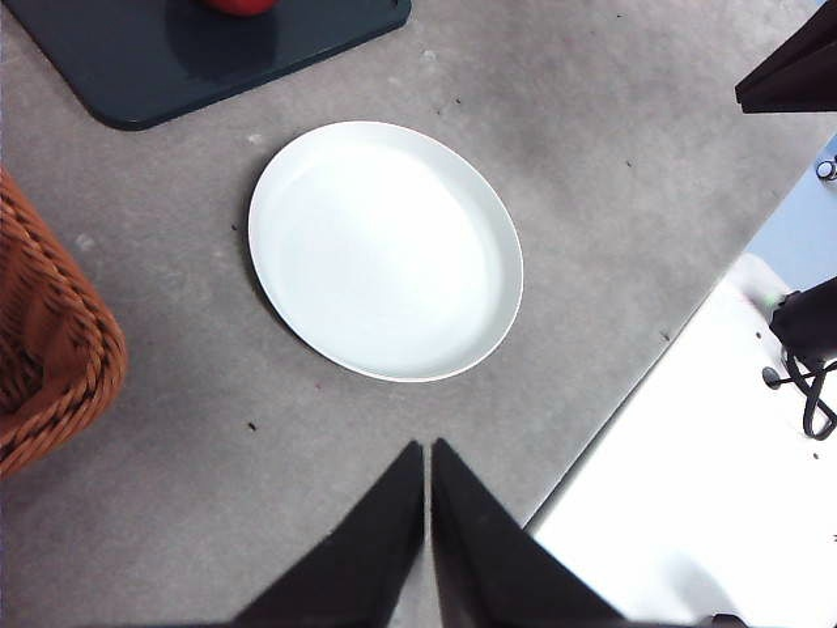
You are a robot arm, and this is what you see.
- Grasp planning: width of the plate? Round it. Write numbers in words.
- Nineteen centimetres
